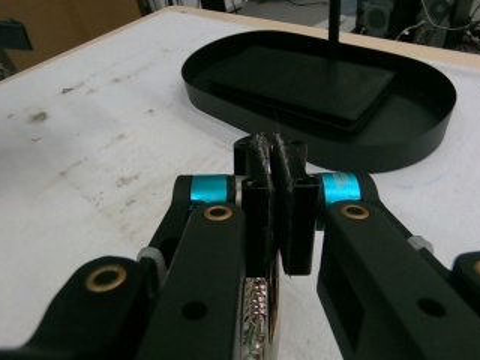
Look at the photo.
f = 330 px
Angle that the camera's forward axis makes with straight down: 46°
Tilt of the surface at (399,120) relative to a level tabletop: 2°
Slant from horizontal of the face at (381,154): 90°
